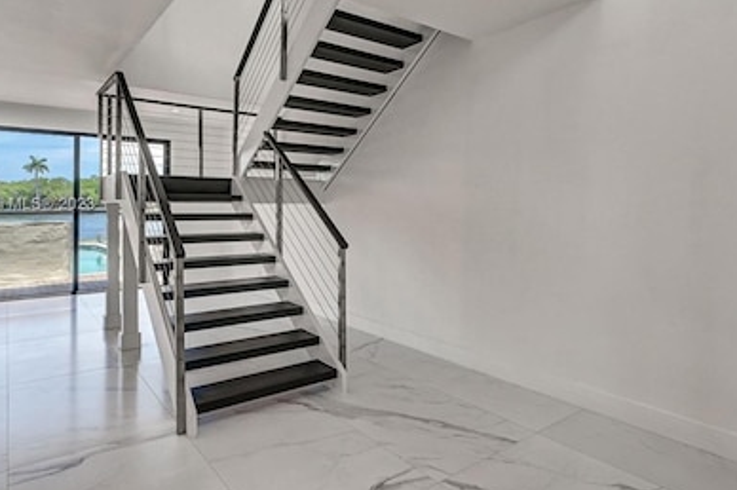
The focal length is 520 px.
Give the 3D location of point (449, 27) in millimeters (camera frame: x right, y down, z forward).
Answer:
(588, -1557, 3546)

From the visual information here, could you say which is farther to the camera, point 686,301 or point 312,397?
point 312,397

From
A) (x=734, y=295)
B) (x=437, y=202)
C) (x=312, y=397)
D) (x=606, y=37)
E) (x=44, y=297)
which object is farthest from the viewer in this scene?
(x=44, y=297)

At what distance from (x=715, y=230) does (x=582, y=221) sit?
0.82 metres

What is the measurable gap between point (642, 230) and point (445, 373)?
6.27 feet

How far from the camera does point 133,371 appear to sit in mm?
4376

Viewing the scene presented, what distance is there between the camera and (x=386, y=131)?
190 inches

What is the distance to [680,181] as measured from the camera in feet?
8.36

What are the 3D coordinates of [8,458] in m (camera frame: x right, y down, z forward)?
(-1.73, 1.04, 3.03)

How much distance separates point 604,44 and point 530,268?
5.10 feet

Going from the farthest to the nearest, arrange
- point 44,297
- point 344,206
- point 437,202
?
point 44,297 > point 344,206 > point 437,202

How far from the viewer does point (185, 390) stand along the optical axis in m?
3.19

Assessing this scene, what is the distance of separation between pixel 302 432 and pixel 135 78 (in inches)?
201

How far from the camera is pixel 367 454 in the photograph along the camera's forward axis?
2.78 m

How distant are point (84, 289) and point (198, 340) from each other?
3613 mm

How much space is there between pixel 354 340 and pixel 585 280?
2515mm

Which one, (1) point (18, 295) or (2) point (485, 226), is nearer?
(2) point (485, 226)

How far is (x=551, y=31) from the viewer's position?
10.4 ft

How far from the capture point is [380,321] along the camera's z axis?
5200 millimetres

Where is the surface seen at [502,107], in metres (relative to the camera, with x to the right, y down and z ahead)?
(0.99, -1.01, 3.62)

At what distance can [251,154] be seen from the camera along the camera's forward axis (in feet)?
16.1

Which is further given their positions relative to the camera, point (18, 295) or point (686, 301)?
point (18, 295)

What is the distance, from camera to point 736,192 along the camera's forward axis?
2317mm
